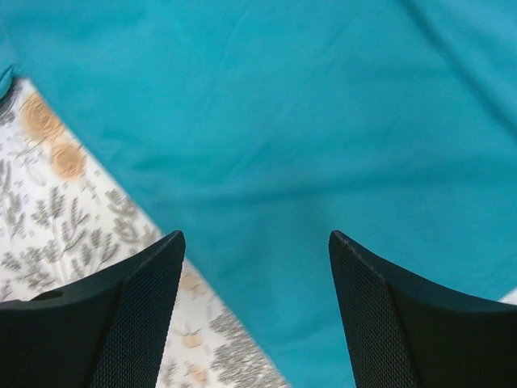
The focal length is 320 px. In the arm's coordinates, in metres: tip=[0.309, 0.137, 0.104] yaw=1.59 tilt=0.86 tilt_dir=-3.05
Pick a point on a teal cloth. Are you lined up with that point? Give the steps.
Teal cloth: pixel (264, 125)
Spot straight below the gripper: (267, 222)
Error right in the picture ≈ -0.003 m
Error up in the picture ≈ 0.071 m
Picture right, in the arm's axes = (cos(yaw), sin(yaw)) = (cos(1.59), sin(1.59)) = (-0.019, 1.000)
Picture up, in the arm's axes = (-sin(yaw), cos(yaw)) = (-1.000, -0.019)
Move = error right · picture right + error up · picture up = -0.003 · (-0.019, 1.000) + 0.071 · (-1.000, -0.019) = (-0.071, -0.004) m
New position = tip + move = (0.309, 0.137) + (-0.071, -0.004) = (0.238, 0.133) m
Distance to move = √((-0.071)² + (-0.004)²) = 0.071 m
Lined up (within 0.02 m)? 0.071 ≥ 0.02, so no
